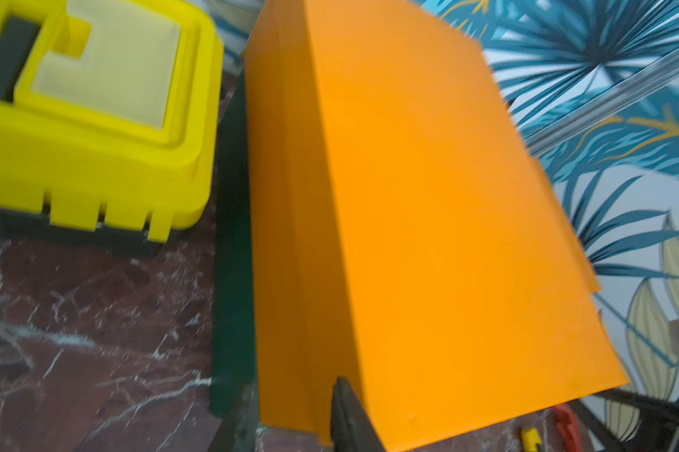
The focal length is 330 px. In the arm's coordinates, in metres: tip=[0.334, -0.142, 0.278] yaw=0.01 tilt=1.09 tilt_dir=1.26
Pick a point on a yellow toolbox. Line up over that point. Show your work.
Yellow toolbox: at (22, 75)
Spot straight below the gripper: (139, 405)
Gap right in the picture ≈ -0.120 m
Gap up in the picture ≈ 0.142 m
Picture right, in the arm's axes = (cos(yaw), sin(yaw)) = (cos(0.01), sin(0.01)) = (1.000, 0.010)
Picture up, in the arm's axes = (-sin(yaw), cos(yaw)) = (-0.010, 1.000)
Move = gap right × picture right + gap up × picture up = -0.120 × (1.000, 0.010) + 0.142 × (-0.010, 1.000) = (-0.121, 0.141) m
Goal = tip + move = (0.334, -0.142) + (-0.121, 0.141) = (0.213, -0.001) m
Length of the move = √((-0.121)² + 0.141²) = 0.186 m
Lined up before moving (within 0.02 m)? 0.186 ≥ 0.02, so no
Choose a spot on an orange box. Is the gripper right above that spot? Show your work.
Orange box: at (420, 285)
Spot straight below the gripper: (139, 405)
Gap right in the picture ≈ 0.094 m
Gap up in the picture ≈ 0.050 m
Picture right, in the arm's axes = (cos(yaw), sin(yaw)) = (cos(0.01), sin(0.01)) = (1.000, 0.010)
Picture up, in the arm's axes = (-sin(yaw), cos(yaw)) = (-0.010, 1.000)
Move = gap right × picture right + gap up × picture up = 0.094 × (1.000, 0.010) + 0.050 × (-0.010, 1.000) = (0.093, 0.051) m
Goal = tip + move = (0.334, -0.142) + (0.093, 0.051) = (0.427, -0.091) m
Length of the move = √(0.093² + 0.051²) = 0.106 m
Lined up (within 0.02 m)? 0.106 ≥ 0.02, so no
